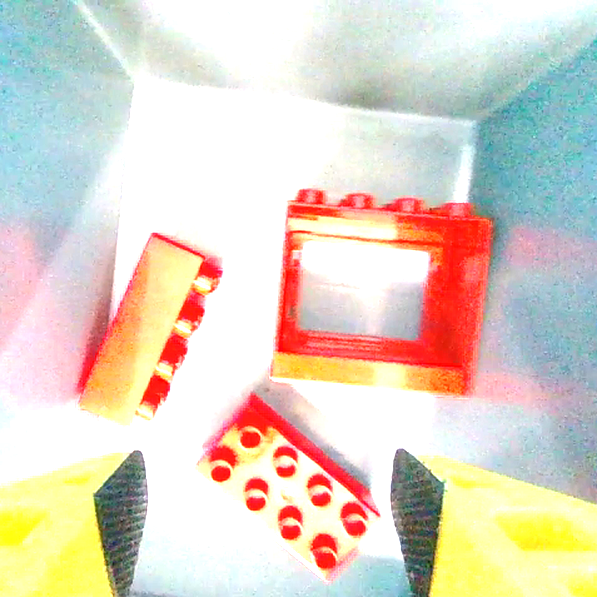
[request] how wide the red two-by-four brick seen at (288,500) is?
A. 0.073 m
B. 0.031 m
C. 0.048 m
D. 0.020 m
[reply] B
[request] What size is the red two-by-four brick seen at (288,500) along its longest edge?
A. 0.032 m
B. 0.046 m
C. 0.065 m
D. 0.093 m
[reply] C
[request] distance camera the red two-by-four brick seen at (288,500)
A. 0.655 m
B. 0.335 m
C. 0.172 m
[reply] C
